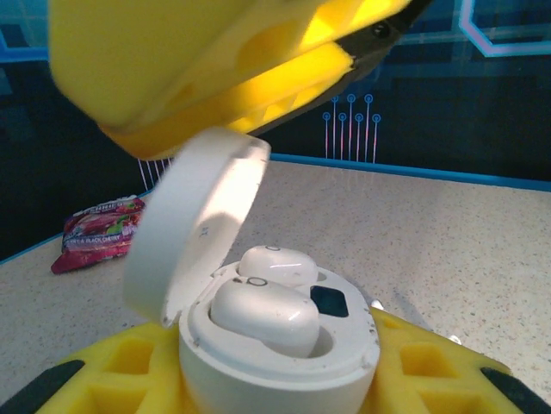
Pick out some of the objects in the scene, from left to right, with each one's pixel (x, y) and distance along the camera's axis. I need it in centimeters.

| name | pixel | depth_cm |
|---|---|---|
| red snack bag | [104, 231] | 43.0 |
| white earbud | [284, 318] | 5.8 |
| white earbud | [288, 267] | 7.9 |

